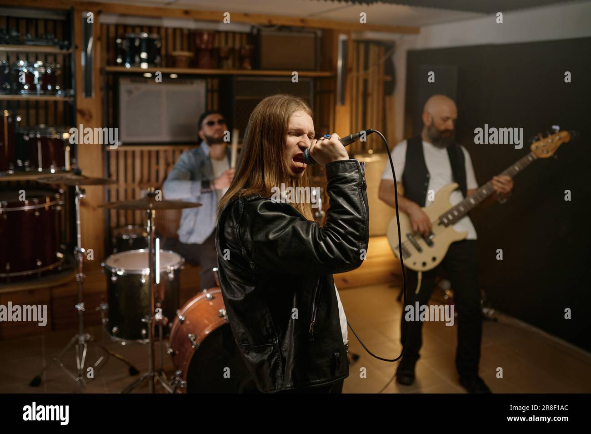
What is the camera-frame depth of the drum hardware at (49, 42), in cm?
475.8
